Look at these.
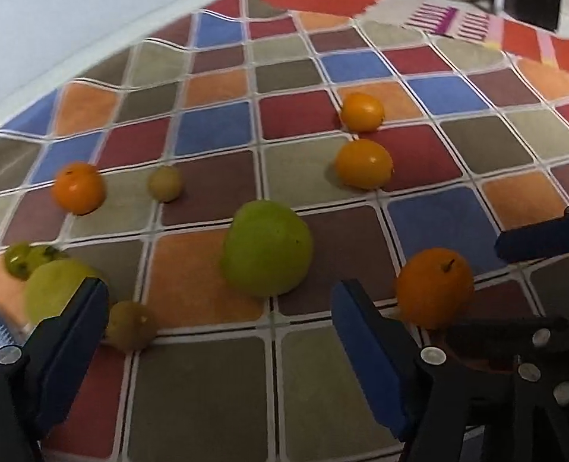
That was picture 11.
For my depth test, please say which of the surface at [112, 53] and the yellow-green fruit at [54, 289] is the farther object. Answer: The surface at [112, 53], it's more distant.
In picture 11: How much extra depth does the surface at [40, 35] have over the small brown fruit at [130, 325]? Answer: It's 12.8 cm deeper.
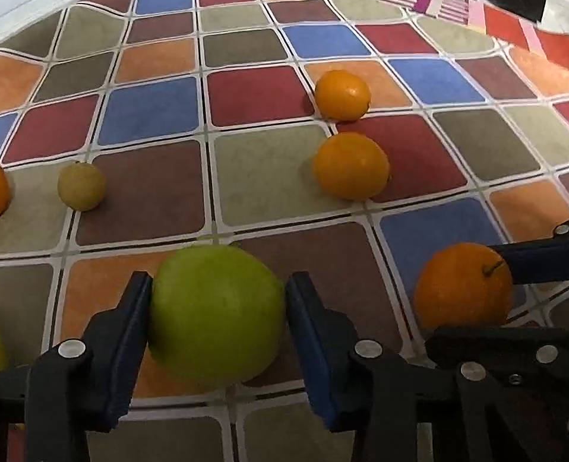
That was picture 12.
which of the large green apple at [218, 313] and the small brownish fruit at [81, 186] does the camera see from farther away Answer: Looks like the small brownish fruit.
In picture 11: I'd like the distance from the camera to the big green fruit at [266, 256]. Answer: 17.3 cm.
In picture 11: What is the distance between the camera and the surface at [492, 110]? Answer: It's roughly 29.3 cm from the lens.
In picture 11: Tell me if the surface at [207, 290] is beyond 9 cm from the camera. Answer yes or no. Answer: Yes
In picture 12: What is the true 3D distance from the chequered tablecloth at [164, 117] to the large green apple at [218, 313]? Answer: ~17.0 cm
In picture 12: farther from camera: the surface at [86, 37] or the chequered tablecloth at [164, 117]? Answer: It would be the surface at [86, 37].
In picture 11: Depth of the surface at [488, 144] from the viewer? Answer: Roughly 26.4 cm from the viewpoint.
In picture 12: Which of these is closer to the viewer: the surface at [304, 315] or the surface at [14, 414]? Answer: The surface at [14, 414] is closer.
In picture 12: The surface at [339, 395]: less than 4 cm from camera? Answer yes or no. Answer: No
